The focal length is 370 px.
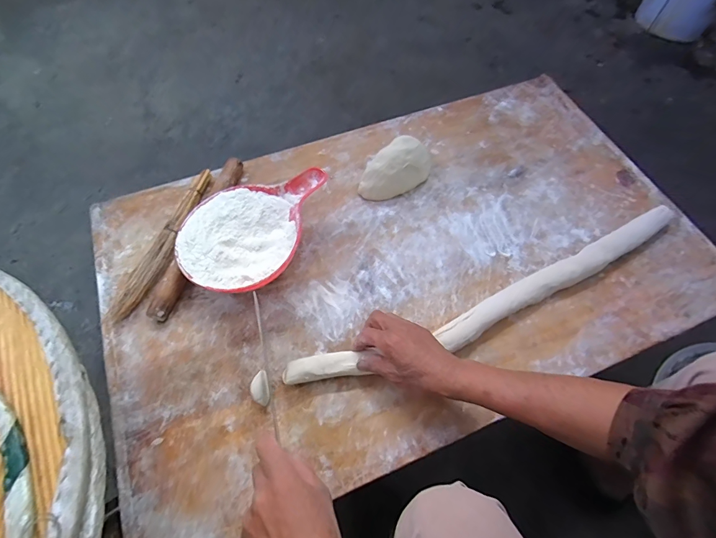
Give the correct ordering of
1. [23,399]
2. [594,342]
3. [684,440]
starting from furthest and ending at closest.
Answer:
[594,342] > [23,399] > [684,440]

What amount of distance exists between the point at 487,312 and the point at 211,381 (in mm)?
375

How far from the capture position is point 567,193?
61.6cm

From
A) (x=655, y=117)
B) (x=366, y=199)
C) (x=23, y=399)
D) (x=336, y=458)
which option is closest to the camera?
(x=23, y=399)

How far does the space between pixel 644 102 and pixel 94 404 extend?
165.0 centimetres

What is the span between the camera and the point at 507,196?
2.025 ft

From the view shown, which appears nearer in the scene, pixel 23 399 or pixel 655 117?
pixel 23 399

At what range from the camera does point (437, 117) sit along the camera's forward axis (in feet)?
2.319

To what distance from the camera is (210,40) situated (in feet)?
4.300

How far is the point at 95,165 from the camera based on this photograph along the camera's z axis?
1097 millimetres

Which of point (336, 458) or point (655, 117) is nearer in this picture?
point (336, 458)

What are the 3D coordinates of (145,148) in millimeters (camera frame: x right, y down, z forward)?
(-660, -375, 1157)

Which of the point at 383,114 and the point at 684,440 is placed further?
the point at 383,114

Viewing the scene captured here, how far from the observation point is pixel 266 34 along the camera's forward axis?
1.589m

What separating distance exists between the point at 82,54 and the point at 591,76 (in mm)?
1798

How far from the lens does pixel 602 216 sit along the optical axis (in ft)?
1.935

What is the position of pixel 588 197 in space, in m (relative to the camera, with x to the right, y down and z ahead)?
(0.377, -0.117, 0.609)

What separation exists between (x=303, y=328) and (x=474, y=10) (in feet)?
5.335

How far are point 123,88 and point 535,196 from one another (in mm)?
1336

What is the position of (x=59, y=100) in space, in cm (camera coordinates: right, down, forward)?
(-99.8, -56.2, 124.6)

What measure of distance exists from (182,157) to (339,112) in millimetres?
525

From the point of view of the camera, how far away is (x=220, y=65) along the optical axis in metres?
1.302

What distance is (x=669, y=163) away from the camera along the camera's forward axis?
1.190 m
